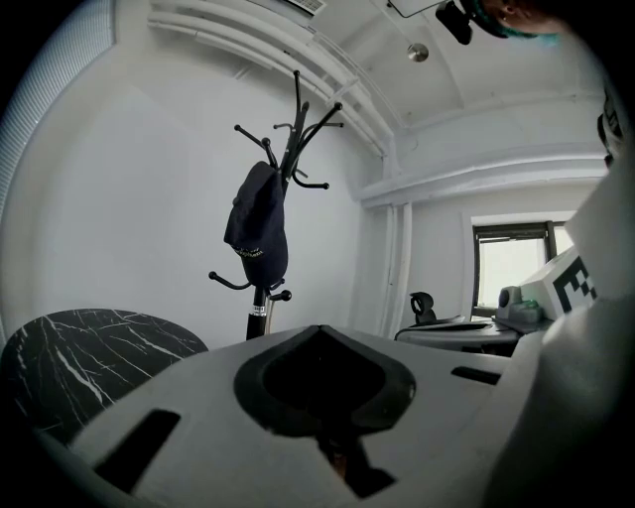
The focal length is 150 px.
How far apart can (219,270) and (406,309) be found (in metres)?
1.590

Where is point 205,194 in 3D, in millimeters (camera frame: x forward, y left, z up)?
(750, 680, 350)

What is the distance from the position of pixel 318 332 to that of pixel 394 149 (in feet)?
6.715

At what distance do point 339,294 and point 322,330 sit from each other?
140.2cm

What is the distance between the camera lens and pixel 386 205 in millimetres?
1596

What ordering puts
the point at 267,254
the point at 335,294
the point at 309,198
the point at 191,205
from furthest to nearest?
the point at 335,294 → the point at 309,198 → the point at 191,205 → the point at 267,254

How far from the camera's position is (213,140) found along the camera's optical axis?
2.443ft

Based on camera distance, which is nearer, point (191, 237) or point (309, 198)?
point (191, 237)

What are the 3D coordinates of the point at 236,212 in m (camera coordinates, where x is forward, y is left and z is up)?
(0.238, 0.142, 0.069)

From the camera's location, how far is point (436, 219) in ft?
4.171

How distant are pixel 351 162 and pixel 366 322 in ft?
6.061

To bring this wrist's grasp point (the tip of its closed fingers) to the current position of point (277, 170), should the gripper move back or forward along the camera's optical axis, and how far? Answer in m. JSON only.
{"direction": "forward", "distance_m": 0.221}

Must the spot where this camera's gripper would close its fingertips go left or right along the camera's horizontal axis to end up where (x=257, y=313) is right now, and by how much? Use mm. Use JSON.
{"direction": "left", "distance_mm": 164}

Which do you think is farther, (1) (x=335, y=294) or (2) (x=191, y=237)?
(1) (x=335, y=294)

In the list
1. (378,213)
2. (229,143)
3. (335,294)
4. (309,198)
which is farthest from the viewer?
(378,213)

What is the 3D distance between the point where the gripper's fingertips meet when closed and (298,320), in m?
1.152

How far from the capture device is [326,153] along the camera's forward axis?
4.449 feet

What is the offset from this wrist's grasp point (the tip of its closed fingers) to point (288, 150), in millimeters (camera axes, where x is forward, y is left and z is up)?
(280, 97, 358)

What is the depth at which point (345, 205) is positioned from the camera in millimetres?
1512

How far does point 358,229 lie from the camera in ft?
5.361

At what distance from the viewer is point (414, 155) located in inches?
55.50

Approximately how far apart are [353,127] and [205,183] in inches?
62.27

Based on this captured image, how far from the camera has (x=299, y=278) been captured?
1.148 m

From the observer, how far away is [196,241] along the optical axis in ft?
2.373

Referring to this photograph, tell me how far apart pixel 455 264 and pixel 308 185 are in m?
1.495

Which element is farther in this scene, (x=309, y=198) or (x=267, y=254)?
(x=309, y=198)

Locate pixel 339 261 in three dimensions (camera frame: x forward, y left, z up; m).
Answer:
(1.443, -0.211, -0.087)
